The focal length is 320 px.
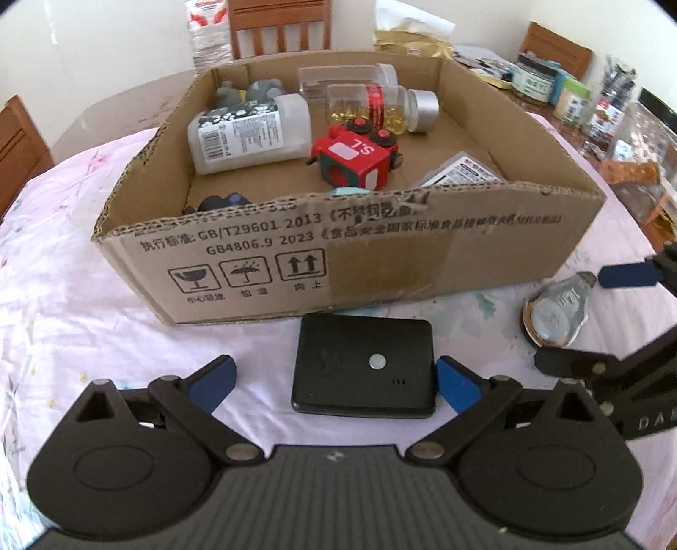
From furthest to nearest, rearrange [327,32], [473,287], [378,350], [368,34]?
1. [368,34]
2. [327,32]
3. [473,287]
4. [378,350]

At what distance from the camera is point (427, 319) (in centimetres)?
16.7

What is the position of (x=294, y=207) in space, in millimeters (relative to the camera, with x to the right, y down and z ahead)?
(-14, -26, 104)

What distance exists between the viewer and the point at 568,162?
0.140 metres

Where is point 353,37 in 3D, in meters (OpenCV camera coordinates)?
(0.072, -0.964, 0.950)

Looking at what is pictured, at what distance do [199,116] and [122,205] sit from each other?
0.107 meters

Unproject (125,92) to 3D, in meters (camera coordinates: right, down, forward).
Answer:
(-0.426, -0.389, 0.442)

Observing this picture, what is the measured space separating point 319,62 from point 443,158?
0.157m

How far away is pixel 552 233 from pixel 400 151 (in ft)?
0.460

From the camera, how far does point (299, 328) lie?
0.163 meters

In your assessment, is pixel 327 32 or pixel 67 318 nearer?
pixel 67 318

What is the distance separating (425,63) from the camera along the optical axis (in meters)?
0.264

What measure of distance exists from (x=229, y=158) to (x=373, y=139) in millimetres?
96

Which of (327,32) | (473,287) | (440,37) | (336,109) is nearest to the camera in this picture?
(473,287)

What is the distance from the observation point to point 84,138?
0.333 metres

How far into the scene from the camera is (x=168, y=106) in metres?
0.354

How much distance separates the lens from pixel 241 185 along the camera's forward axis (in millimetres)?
204

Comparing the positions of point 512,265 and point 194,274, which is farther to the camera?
point 512,265

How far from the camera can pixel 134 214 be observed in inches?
5.11

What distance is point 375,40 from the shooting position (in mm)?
381

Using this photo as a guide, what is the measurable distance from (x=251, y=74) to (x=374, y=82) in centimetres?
12.1

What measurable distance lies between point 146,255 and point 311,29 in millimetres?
1187

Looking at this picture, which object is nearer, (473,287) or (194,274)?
(194,274)
